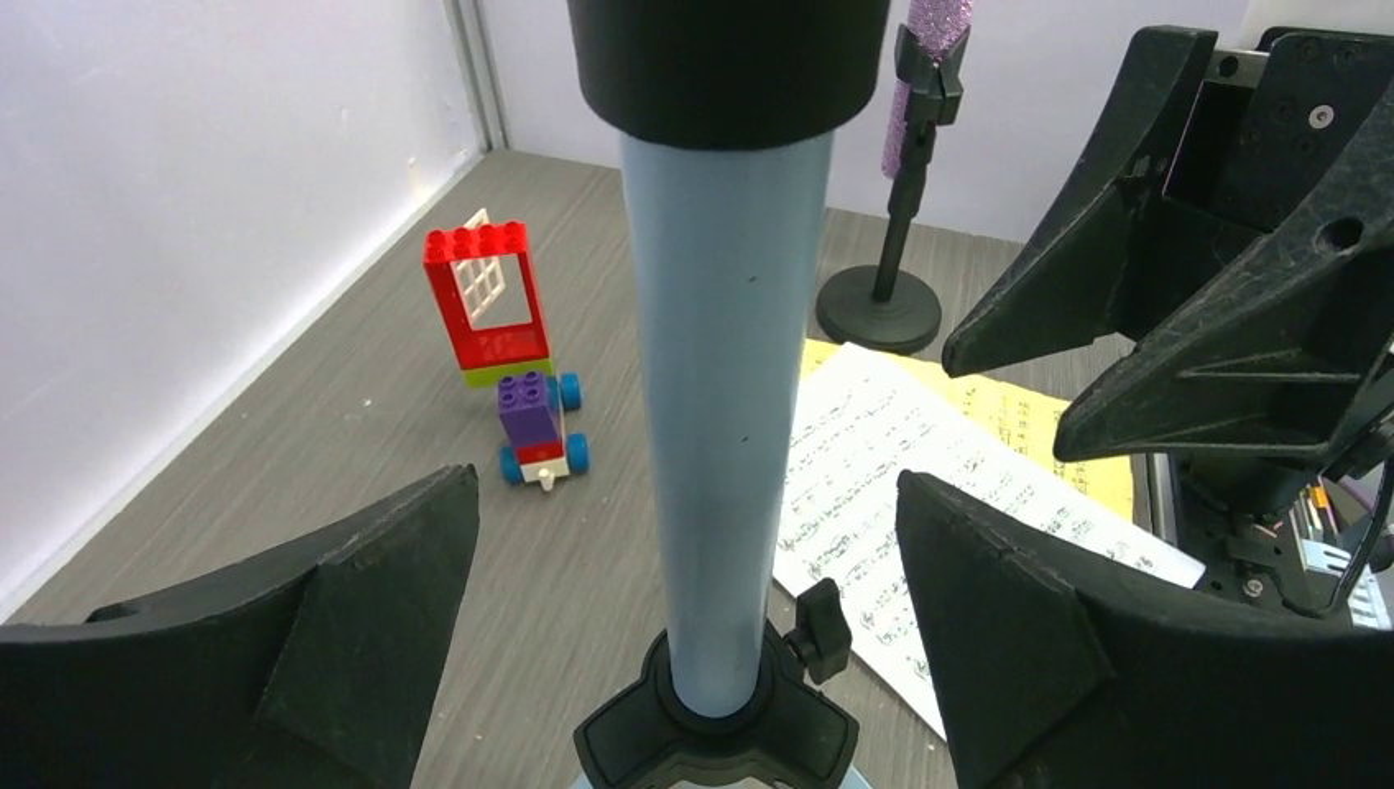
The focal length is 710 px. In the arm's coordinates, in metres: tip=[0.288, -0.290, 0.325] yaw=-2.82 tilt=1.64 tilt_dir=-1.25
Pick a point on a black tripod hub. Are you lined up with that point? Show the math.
Black tripod hub: pixel (651, 747)
Where the gripper would land if it went straight down: below the picture
Error right in the picture ≈ -0.009 m
Error up in the picture ≈ -0.039 m (measured parallel to the ground, though from here the point appears above the landing spot)
Picture right, in the arm's axes = (cos(yaw), sin(yaw)) = (cos(-2.82), sin(-2.82)) = (-0.949, -0.316)
Picture up, in the arm's axes = (-sin(yaw), cos(yaw)) = (0.316, -0.949)
Move = error right × picture right + error up × picture up = -0.009 × (-0.949, -0.316) + (-0.039) × (0.316, -0.949) = (-0.004, 0.040) m
Target = tip + move = (0.288, -0.290) + (-0.004, 0.040) = (0.284, -0.250) m
Length of the move = √((-0.004)² + 0.040²) = 0.040 m
Lined up (within 0.02 m)? 0.040 ≥ 0.02, so no
